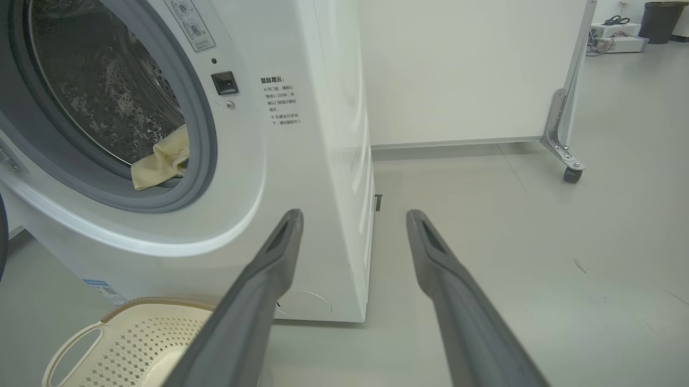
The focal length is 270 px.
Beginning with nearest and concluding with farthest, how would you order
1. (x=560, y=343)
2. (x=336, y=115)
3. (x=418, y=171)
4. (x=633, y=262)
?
(x=336, y=115) → (x=560, y=343) → (x=633, y=262) → (x=418, y=171)

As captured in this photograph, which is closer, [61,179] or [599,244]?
[61,179]

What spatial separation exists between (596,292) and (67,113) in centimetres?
98.1

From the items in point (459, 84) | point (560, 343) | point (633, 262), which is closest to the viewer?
point (560, 343)

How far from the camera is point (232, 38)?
8.63 inches

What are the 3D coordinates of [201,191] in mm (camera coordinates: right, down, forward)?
(-190, -30, 351)

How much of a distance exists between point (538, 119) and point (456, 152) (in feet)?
0.888

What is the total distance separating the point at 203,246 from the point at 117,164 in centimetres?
20.3

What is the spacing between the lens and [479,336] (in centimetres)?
6.2

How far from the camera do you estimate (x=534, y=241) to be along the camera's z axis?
0.618 meters

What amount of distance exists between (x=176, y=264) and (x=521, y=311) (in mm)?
626

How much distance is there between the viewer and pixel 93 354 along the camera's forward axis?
0.411 meters

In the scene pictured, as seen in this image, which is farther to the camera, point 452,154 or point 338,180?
point 452,154

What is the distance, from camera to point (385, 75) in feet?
2.602

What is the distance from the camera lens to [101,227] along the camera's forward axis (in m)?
0.420

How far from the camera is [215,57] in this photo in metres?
0.243

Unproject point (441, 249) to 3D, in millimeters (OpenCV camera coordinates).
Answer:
(34, 12, 92)

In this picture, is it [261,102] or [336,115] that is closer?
[261,102]

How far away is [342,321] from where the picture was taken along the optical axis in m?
0.536

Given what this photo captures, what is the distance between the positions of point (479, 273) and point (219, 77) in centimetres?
58.7

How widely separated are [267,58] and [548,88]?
0.897 m

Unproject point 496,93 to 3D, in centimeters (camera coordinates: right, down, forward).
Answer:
(46.2, -36.7, 78.8)

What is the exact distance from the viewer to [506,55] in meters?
0.723
